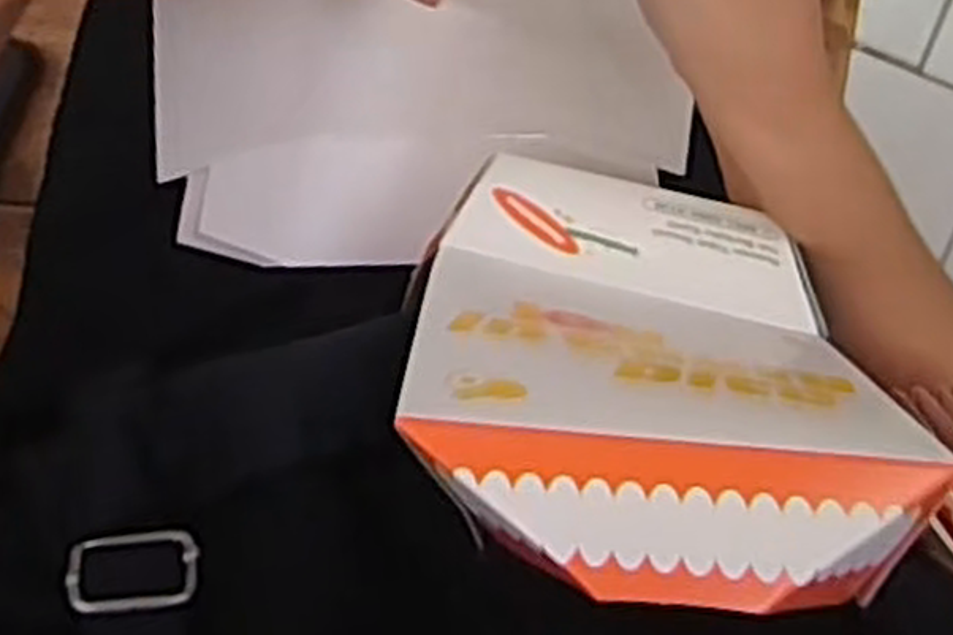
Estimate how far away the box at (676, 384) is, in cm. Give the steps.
Edge pixels: (411, 448), (947, 448)
Real span ~ 12.7 cm
Span in pixels = 947 - 411 = 536 px
Focal length ~ 1240 px
Distance = focal length * real span / span in pixels = 1240 * 12.7 / 536 = 29.4 cm
